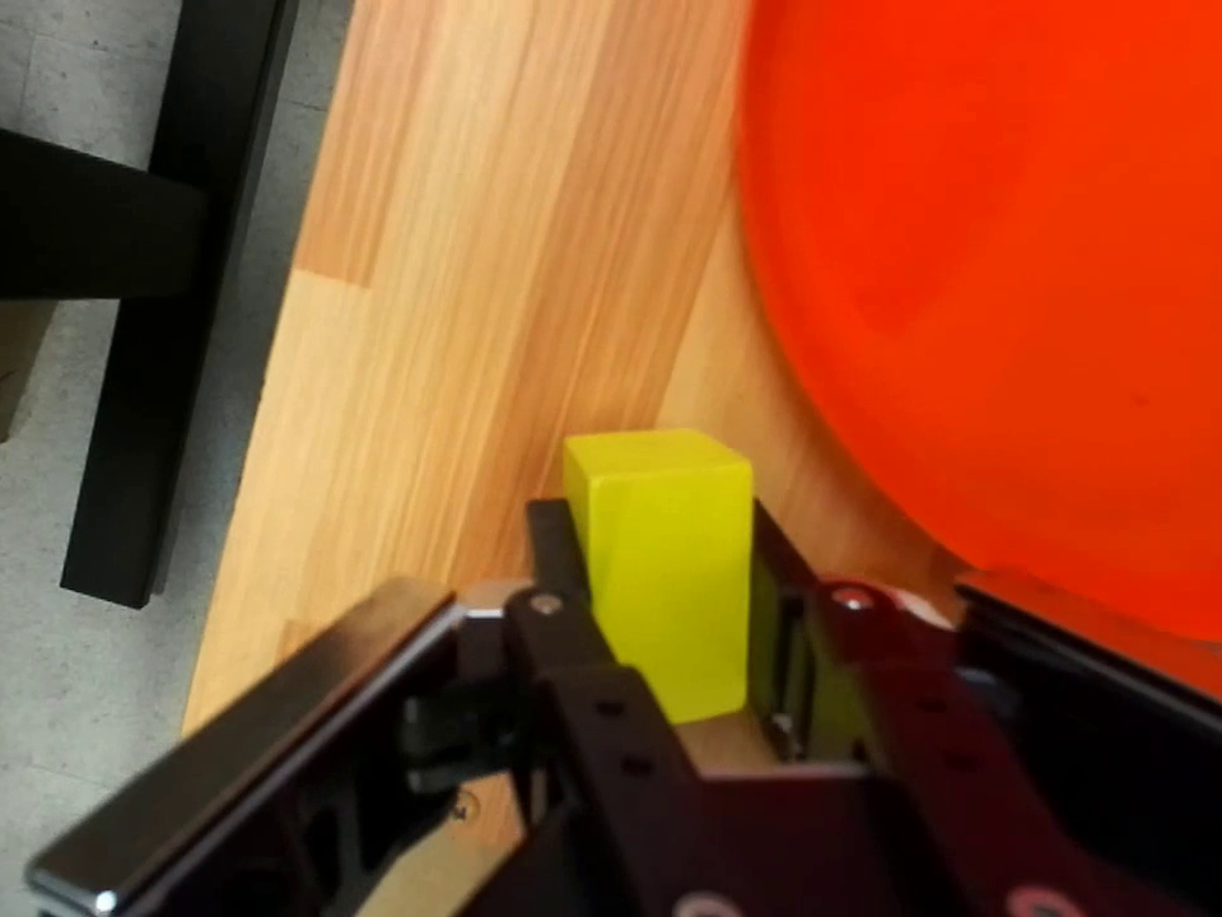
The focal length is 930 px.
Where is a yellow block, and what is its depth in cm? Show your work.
Position in the image: (658, 485)
Opposite edges: (590, 581), (747, 571)
Size in pixels = √((747 - 590)² + (581 - 571)²) = 157 px
Actual size ≈ 2.6 cm
Depth = focal length × actual size / size in pixels = 930 × 2.6 / 157 = 15.4 cm
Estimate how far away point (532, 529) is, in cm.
16.0
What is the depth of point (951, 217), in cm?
17.3
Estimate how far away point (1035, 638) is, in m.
0.118
